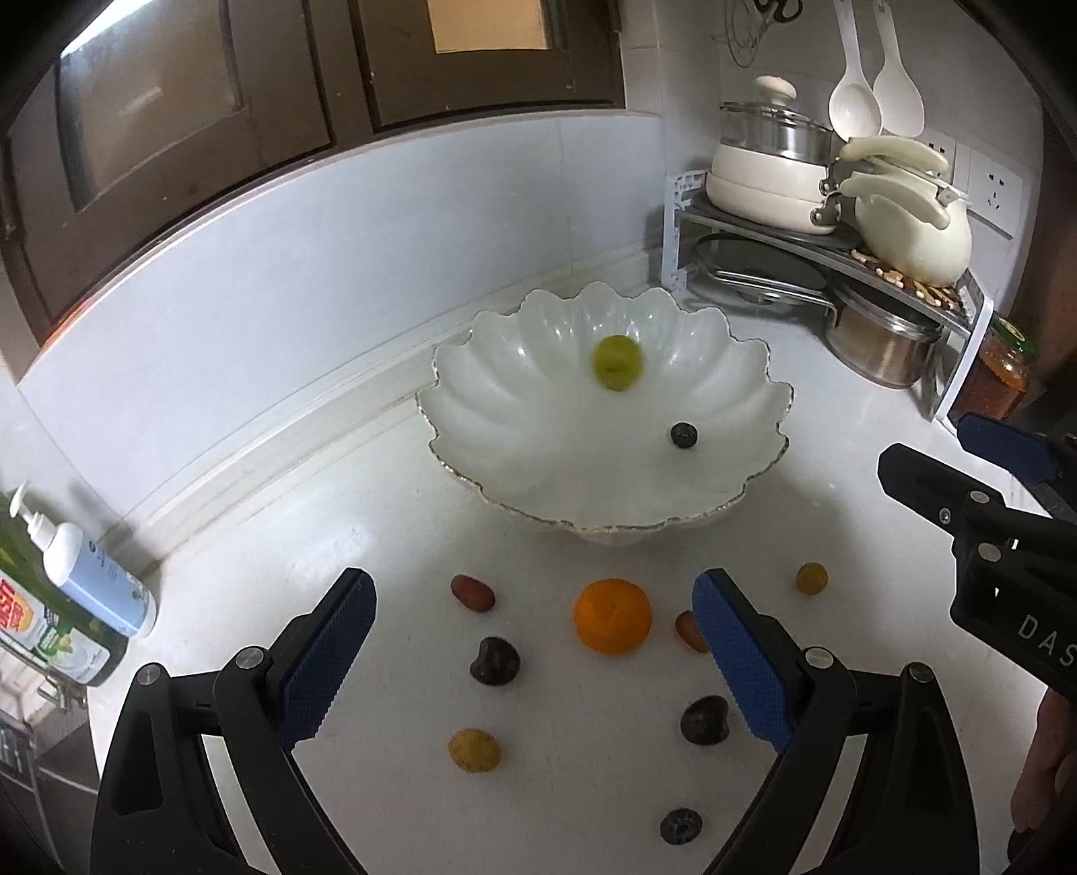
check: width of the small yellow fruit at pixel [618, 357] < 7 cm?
Yes.
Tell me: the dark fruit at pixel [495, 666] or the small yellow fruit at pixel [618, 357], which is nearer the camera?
The dark fruit is nearer.
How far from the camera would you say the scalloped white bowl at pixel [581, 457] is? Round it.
I'd say 13 in.
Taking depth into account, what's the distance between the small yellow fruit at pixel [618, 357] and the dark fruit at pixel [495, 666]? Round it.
~11 in
